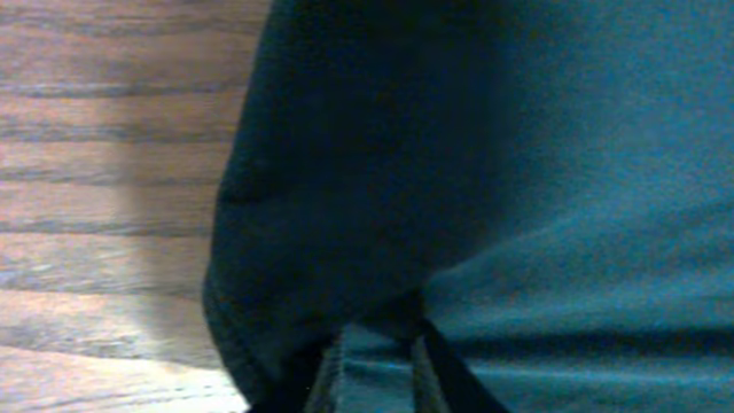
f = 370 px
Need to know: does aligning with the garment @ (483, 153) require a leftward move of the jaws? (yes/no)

No.

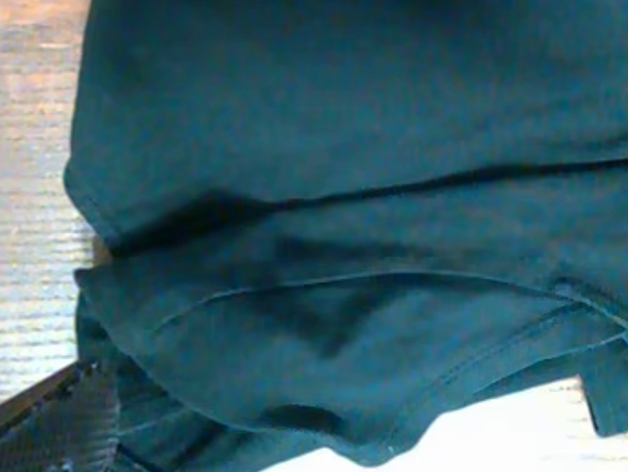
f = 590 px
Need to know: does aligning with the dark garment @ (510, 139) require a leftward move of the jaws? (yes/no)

No.

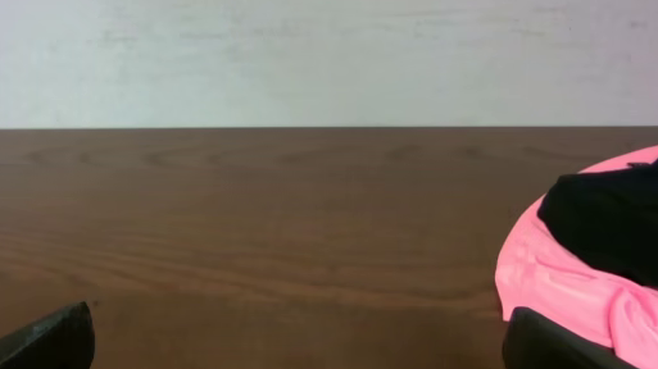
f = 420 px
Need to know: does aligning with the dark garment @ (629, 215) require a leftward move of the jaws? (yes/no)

No.

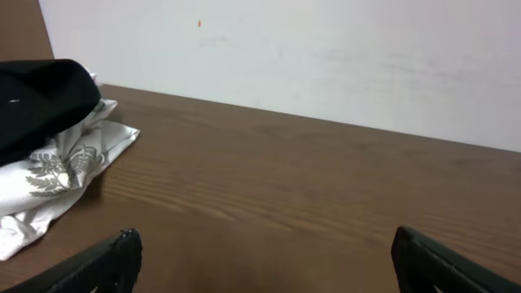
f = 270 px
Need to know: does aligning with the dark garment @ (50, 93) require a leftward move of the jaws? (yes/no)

Yes.

